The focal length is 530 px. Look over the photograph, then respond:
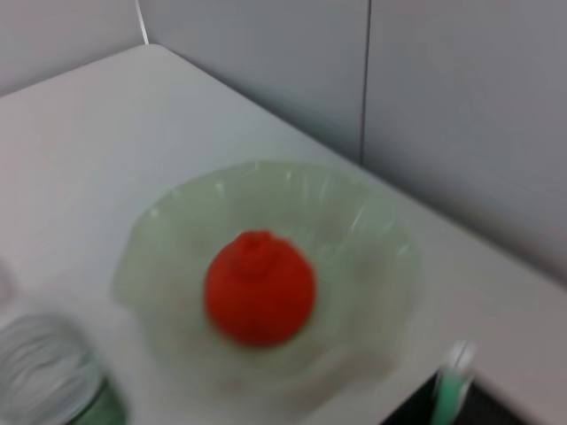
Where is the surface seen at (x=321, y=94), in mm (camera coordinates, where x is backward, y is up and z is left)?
(-577, 129, -34)

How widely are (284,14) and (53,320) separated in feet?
1.191

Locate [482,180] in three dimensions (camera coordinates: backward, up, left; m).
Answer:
(-0.475, 0.030, -0.170)

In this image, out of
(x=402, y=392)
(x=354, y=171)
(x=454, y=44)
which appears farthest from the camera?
(x=354, y=171)

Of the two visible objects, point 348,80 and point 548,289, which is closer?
point 548,289

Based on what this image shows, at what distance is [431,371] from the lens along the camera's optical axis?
1.227ft

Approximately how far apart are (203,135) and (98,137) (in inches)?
4.74

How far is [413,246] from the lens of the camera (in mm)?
453

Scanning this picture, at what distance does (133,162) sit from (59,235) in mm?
115

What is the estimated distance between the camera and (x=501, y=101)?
418 mm

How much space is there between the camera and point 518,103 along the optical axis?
40.9 centimetres

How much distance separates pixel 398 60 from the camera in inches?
18.72

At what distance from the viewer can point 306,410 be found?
0.360 m

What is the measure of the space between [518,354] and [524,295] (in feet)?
0.179

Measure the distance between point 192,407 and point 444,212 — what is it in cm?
29.1

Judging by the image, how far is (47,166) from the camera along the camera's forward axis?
578 mm

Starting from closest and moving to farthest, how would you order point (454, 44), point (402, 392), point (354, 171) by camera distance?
point (402, 392), point (454, 44), point (354, 171)

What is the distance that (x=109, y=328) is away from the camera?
1.380ft

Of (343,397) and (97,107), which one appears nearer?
(343,397)

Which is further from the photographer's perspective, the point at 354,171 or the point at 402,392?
the point at 354,171

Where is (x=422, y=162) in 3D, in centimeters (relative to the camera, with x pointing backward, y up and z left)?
(-51.7, 4.9, -12.8)

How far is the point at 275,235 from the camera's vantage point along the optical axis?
0.466m

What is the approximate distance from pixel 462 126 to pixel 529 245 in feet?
0.393
